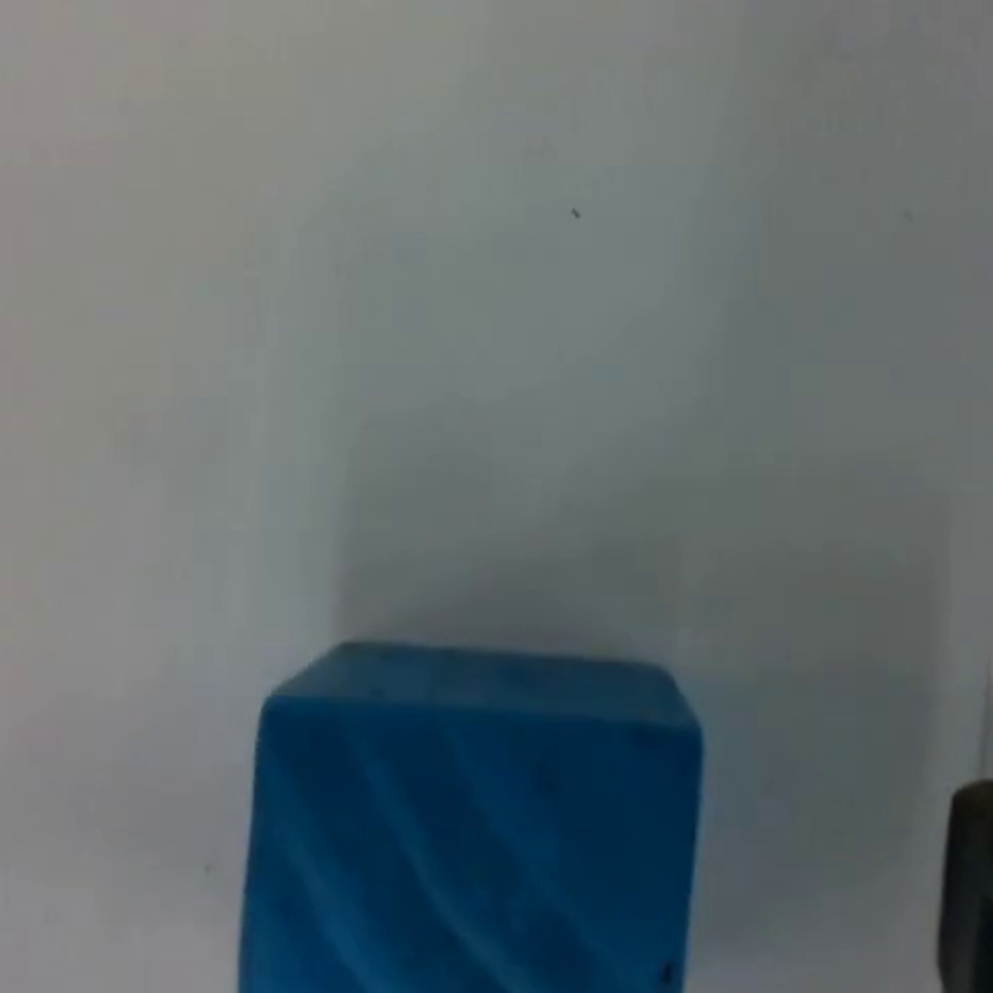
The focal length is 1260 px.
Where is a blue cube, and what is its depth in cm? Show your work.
Pixel: (472, 826)
Edge pixels: (253, 813), (694, 846)
Span in the image = √((694 - 253)² + (846 - 813)²) = 442 px
Physical span ≈ 4.9 cm
Distance from the camera = focal length × physical span / span in the image = 1260 × 4.9 / 442 = 14.0 cm
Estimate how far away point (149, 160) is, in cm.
19.1
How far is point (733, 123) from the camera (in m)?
0.188
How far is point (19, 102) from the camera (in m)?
0.191
